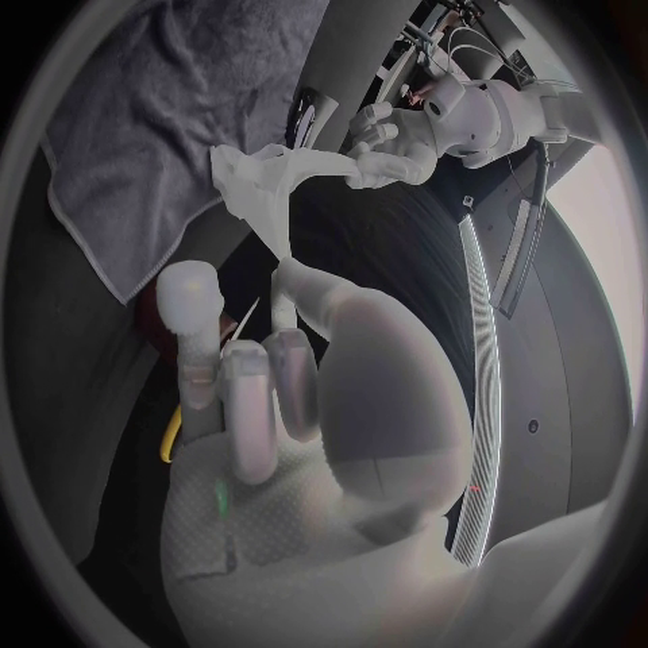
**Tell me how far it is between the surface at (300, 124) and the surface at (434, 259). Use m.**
1.420

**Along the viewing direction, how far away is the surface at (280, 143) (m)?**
0.245

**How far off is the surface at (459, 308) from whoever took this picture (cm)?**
124.3

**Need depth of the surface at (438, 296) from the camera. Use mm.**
1149

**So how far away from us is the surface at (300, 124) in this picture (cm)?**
24.7

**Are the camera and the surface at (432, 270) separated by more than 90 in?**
no

